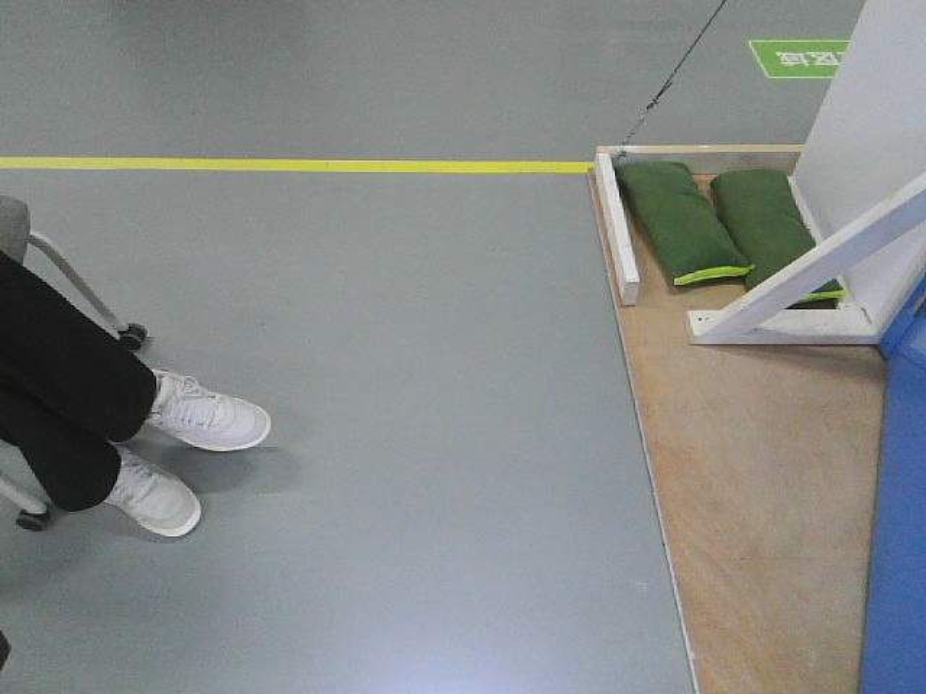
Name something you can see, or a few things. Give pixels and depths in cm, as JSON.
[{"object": "grey office chair", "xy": [18, 240], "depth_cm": 128.5}, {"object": "wooden platform base", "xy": [767, 451], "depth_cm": 147.4}]
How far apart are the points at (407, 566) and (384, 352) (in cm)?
52.1
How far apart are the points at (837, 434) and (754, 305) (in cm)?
31.5
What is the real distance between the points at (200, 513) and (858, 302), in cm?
150.4
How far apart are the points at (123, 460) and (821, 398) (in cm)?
142.9
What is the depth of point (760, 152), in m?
2.034
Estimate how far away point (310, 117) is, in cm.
219.8
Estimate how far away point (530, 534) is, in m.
1.366
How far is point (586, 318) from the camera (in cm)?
171.4
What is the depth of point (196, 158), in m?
2.195
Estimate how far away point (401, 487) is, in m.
1.434
